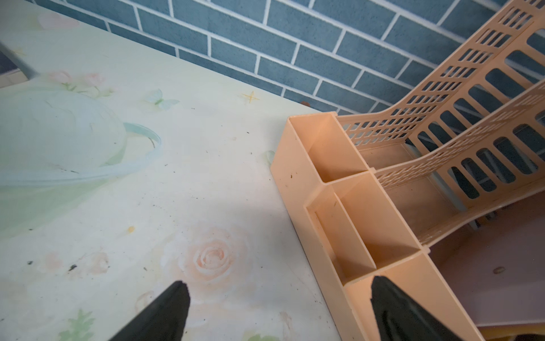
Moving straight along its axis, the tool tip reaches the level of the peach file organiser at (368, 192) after 114 mm.
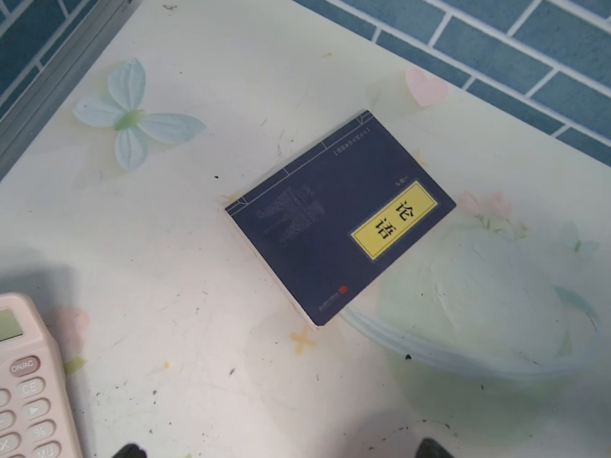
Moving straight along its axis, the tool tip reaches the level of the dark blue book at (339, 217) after 210 mm.
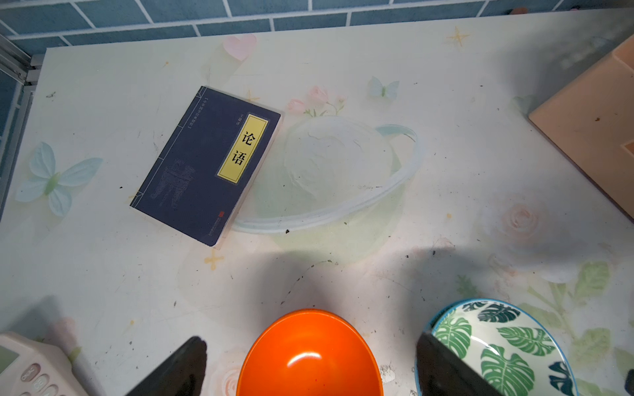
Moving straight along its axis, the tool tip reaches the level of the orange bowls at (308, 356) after 77 mm.
